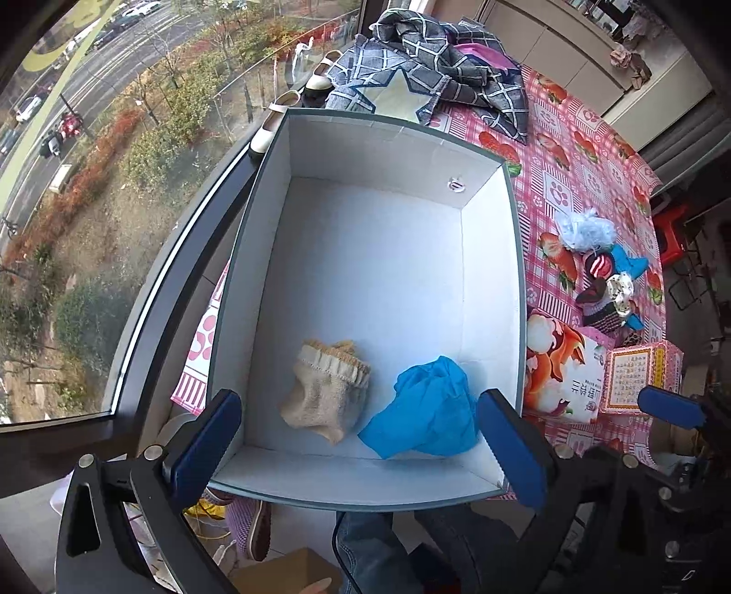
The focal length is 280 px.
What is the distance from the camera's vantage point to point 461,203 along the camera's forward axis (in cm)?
28.8

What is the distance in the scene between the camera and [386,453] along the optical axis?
8.04 inches

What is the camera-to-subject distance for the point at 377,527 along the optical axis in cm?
42.9

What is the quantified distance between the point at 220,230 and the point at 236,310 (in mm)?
585

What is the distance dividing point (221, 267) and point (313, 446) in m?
0.64

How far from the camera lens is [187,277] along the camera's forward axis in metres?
0.59

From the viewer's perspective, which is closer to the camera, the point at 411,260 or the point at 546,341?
the point at 546,341

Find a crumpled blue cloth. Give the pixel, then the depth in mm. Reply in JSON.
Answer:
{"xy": [425, 411], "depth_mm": 199}

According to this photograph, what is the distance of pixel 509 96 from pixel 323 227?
15.08 inches

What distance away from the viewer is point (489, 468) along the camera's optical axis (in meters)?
0.17

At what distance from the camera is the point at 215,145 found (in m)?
0.74

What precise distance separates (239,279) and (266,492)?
13.5cm

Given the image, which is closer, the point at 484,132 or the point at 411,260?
the point at 411,260

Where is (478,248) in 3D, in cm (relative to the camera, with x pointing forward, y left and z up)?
(25.5, -11.9, 6.2)

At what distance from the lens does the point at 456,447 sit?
192 millimetres

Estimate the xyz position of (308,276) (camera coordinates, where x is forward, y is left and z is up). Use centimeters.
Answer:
(25.8, 4.7, 3.3)

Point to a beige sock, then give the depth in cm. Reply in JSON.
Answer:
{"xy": [327, 393], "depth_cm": 19.8}

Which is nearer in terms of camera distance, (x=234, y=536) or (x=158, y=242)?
(x=234, y=536)

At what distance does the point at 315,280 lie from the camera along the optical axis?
25.8 centimetres
